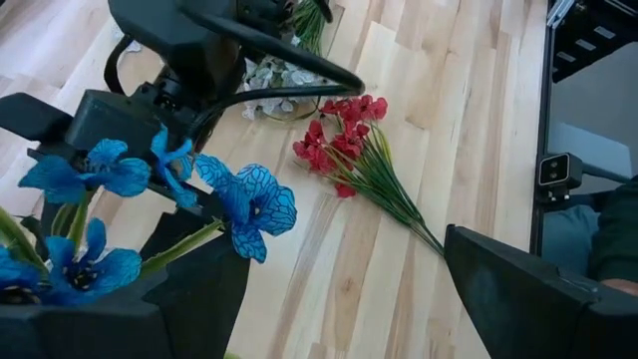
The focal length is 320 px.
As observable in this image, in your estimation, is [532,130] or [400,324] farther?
[532,130]

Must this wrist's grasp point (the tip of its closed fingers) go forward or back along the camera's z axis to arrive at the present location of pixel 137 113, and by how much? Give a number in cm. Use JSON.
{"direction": "forward", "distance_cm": 7.2}

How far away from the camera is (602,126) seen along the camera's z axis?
6.050 feet

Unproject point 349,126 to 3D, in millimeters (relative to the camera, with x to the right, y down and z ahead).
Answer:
(34, -68, 391)

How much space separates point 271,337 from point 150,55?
35.5 centimetres

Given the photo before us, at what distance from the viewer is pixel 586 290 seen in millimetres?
63

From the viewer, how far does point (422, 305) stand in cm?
39.5

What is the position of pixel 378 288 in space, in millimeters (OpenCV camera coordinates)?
(68, 127, 386)

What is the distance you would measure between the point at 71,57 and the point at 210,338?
16.66 inches

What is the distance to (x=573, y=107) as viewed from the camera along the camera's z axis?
181.1cm

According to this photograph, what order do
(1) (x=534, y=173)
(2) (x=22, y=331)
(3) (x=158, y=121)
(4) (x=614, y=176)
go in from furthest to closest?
1. (4) (x=614, y=176)
2. (1) (x=534, y=173)
3. (3) (x=158, y=121)
4. (2) (x=22, y=331)

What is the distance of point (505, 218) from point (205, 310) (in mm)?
485

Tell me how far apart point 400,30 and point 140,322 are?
21.21 inches

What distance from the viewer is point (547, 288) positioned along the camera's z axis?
6.5cm

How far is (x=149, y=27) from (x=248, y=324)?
11.44 inches

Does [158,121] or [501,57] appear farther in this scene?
[501,57]

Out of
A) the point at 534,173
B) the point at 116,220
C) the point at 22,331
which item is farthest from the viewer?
the point at 534,173

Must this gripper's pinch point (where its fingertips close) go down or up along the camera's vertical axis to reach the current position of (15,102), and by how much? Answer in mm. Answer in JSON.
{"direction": "up", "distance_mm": 72}

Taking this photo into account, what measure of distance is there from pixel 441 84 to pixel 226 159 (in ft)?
1.111

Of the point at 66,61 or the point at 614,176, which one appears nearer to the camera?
the point at 66,61

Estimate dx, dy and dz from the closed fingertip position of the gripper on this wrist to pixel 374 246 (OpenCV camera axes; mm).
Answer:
(55, 60, 289)

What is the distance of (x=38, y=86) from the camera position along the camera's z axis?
0.344 m

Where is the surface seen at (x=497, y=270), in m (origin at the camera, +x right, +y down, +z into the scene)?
(0.044, 0.022, 0.079)

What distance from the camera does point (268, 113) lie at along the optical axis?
1.301 ft

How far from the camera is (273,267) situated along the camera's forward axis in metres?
0.361

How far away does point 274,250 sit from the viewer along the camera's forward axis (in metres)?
0.366

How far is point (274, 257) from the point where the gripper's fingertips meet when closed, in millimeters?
270
